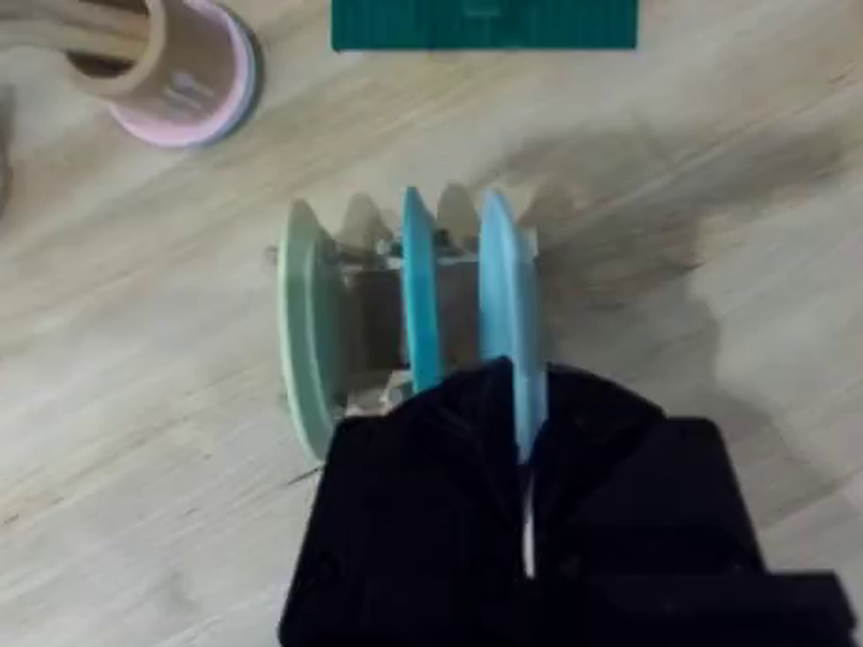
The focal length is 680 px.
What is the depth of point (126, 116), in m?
0.350
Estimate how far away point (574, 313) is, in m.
0.361
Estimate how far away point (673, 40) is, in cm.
35.3
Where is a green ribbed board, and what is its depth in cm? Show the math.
Pixel: (443, 28)
Edges: (333, 25), (636, 25)
Apparent size = 636 − 333 = 303 px
True size ≈ 15.9 cm
Depth = focal length × true size ÷ apparent size = 680 × 15.9 ÷ 303 = 35.7 cm
